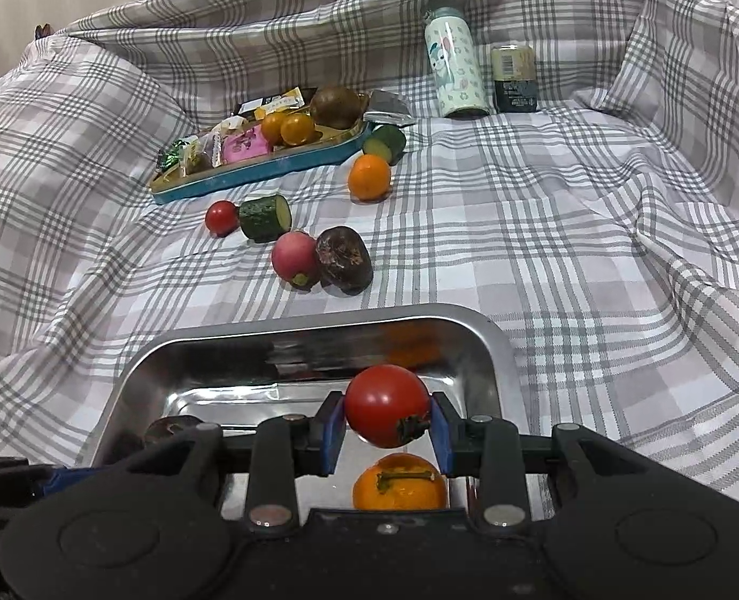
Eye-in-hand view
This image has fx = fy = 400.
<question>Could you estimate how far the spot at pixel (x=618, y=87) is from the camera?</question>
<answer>Approximately 37.3 cm</answer>
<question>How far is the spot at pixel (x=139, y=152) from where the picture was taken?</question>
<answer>Approximately 51.3 cm</answer>
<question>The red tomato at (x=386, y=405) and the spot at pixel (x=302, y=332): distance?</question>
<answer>Approximately 11.7 cm</answer>
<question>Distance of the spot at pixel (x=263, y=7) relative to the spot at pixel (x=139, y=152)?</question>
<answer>Approximately 29.7 cm</answer>
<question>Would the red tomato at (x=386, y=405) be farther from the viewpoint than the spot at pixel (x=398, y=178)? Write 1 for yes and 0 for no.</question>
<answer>0</answer>
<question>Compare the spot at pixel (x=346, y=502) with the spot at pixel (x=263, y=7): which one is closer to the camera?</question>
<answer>The spot at pixel (x=346, y=502)</answer>
